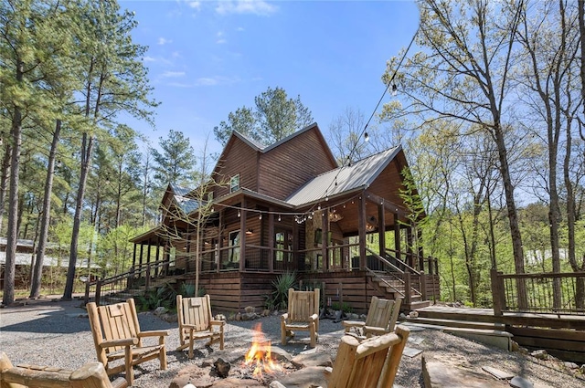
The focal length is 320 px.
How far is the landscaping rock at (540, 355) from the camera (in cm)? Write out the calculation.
Endpoints: (530, 353), (547, 355)
Physical span ≈ 33.1 cm
Span in the image = sqrt((547 - 530)^2 + (355 - 353)^2) = 17 px
Distance = focal length * physical span / span in the image = 320 * 33.1 / 17 = 623.1 cm
